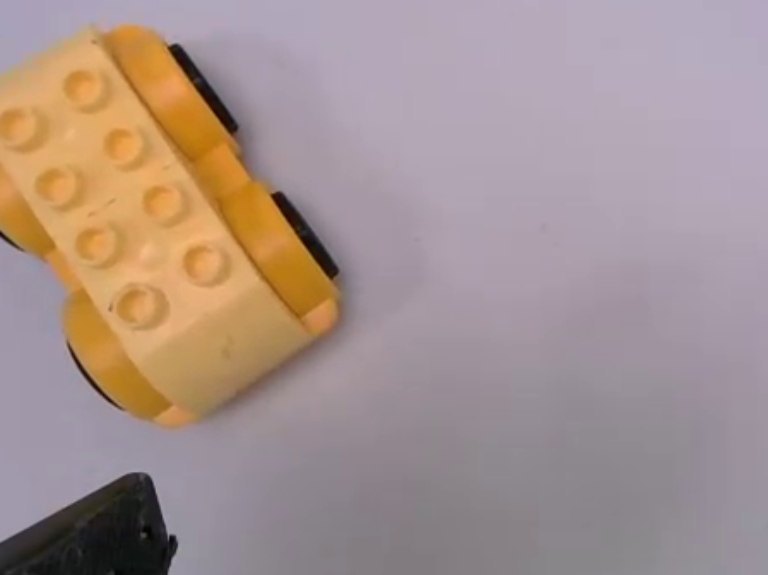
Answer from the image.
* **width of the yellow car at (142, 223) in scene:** 2 in
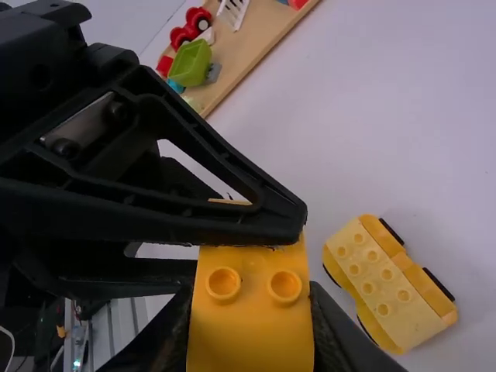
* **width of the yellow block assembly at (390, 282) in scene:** 2 in
